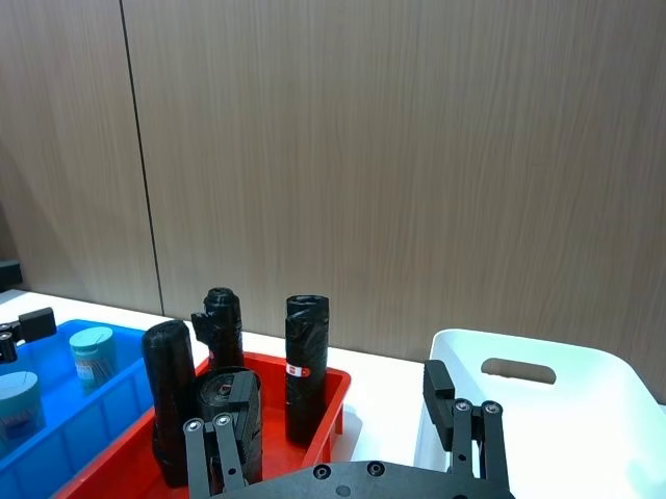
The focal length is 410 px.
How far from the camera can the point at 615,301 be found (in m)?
0.506

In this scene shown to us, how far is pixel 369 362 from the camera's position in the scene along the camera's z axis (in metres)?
0.619

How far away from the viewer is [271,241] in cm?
63.5

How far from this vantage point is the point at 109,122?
2.156 feet

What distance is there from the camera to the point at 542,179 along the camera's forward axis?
1.613 ft

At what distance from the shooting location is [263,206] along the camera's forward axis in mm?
620

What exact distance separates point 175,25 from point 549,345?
64.0cm

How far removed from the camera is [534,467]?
424 mm

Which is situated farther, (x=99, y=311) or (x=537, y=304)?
(x=99, y=311)

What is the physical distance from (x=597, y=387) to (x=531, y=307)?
13.1cm

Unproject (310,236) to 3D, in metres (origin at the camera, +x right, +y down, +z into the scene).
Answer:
(-0.030, -0.020, 0.611)

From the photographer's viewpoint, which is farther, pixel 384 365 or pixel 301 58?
pixel 384 365

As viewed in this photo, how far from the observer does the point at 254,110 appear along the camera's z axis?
0.581 metres

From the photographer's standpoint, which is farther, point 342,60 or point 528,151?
point 342,60

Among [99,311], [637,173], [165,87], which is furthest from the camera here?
[99,311]

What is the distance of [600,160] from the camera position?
1.533 ft

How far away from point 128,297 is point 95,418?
0.372 metres

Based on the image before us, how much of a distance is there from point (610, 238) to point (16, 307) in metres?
0.992

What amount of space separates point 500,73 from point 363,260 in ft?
0.964

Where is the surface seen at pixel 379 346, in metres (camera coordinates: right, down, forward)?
(0.074, 0.149, 0.632)

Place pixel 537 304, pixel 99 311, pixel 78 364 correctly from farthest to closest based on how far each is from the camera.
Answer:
pixel 99 311
pixel 537 304
pixel 78 364

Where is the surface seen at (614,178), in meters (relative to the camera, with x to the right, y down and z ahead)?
(0.326, -0.083, 0.468)

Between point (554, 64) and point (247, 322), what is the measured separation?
567mm
